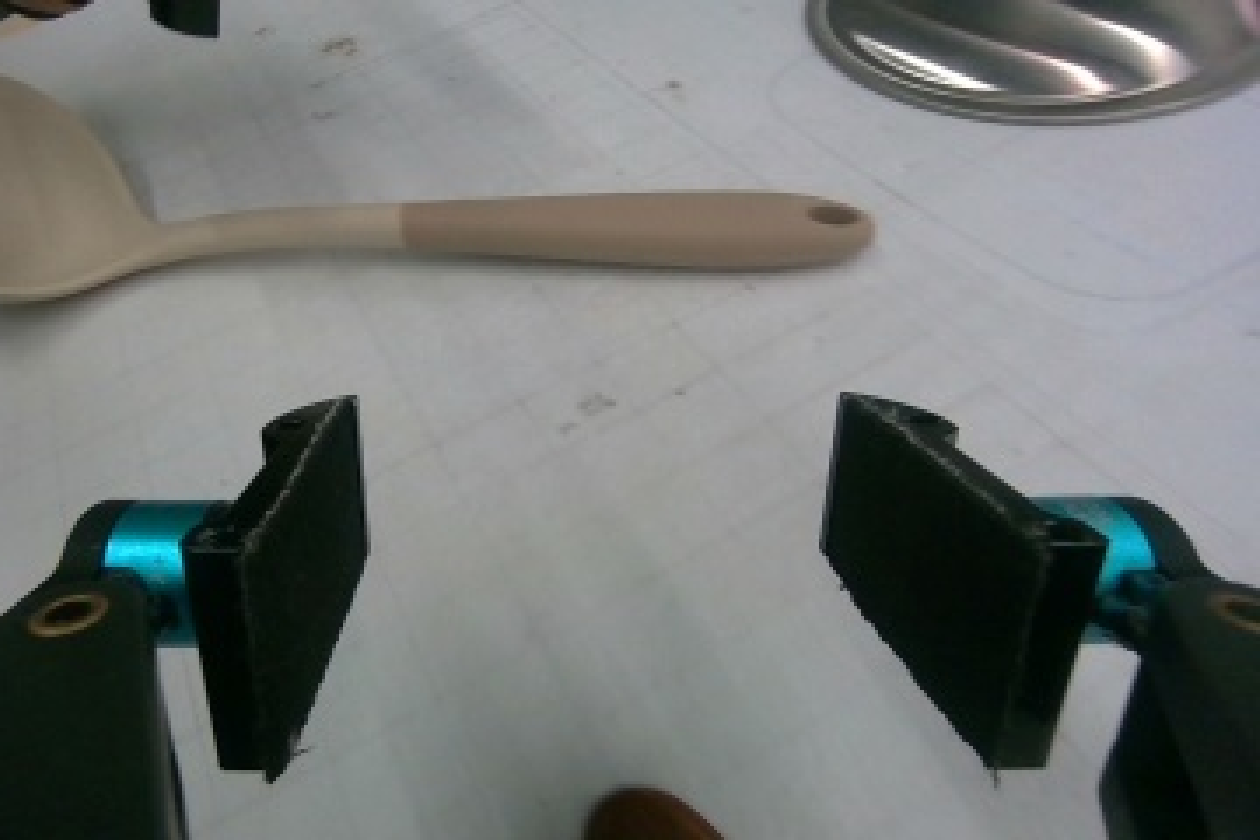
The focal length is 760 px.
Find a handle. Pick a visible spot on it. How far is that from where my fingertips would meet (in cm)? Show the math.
Where the fingertips would meet: pixel (580, 475), depth ≈ 11.2 cm
Handle: pixel (726, 232), depth ≈ 20.2 cm
Ahead = object depth - fingertip depth = 20.2 - 11.2 = 9.0 cm
Right of the fingertips ≈ 4.6 cm
Down from the fingertips ≈ -5.8 cm
Distance = sqrt(ahead^2 + right^2 + down^2) = sqrt(9.0^2 + 4.6^2 + (-5.8)^2) = 11.7 cm
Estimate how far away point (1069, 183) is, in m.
0.209
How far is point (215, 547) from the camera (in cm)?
6.8
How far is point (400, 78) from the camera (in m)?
0.310
